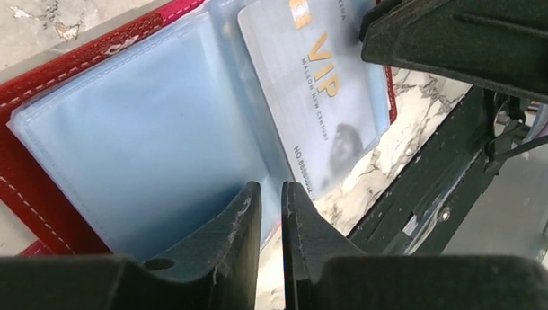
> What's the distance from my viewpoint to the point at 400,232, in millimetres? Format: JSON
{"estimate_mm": 271}
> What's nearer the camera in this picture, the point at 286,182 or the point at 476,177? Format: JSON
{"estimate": "point at 286,182"}
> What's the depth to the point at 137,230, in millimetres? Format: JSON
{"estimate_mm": 123}
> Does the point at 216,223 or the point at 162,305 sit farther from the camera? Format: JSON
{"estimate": "point at 216,223"}
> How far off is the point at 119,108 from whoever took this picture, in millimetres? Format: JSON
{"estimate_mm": 111}
